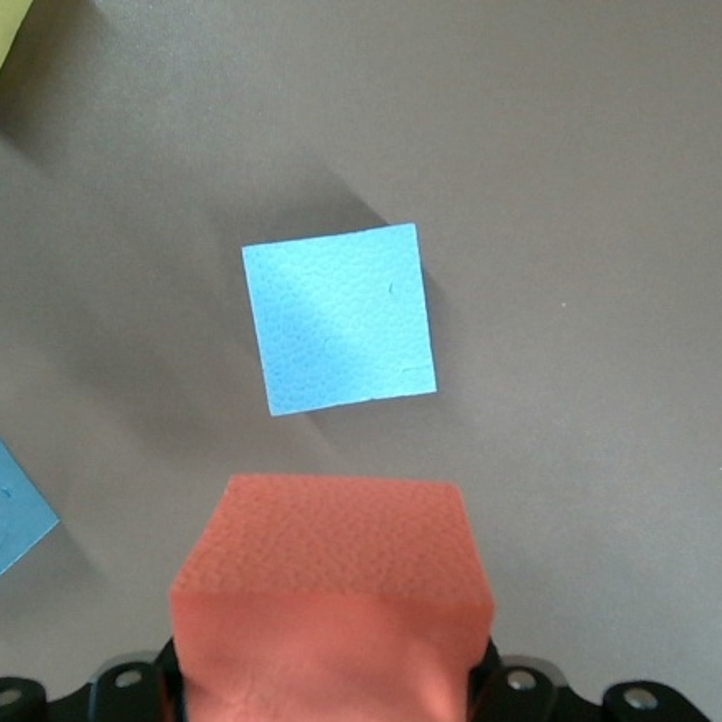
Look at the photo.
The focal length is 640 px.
Judging by the image, how wide do you think the light blue block near (340, 320) is?
approximately 6.0 cm
The light blue block near (340, 320) or the orange block near (328, 612): which one is nearer the camera?
the orange block
So how far is the orange block near (328, 612) from the light blue block near (340, 320)?
approximately 12.4 cm
